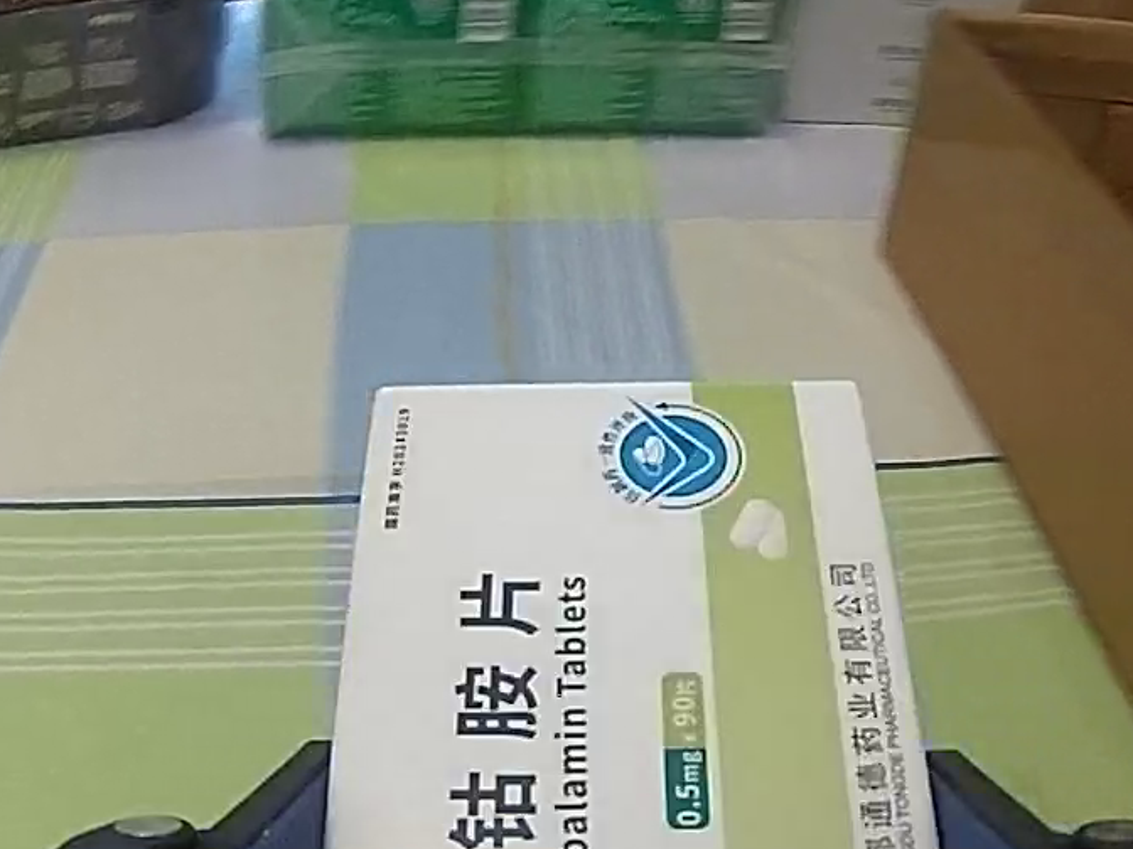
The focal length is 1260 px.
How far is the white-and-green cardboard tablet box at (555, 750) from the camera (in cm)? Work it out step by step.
Real span ~ 6.8 cm
Edges: (332, 743), (923, 762)
Span in the image = sqrt((923 - 332)**2 + (762 - 743)**2) = 591 px
Distance from the camera = focal length * real span / span in the image = 1260 * 6.8 / 591 = 14.5 cm
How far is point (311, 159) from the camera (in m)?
0.603
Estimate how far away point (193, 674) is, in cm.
37.6
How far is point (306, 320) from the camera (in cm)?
51.1
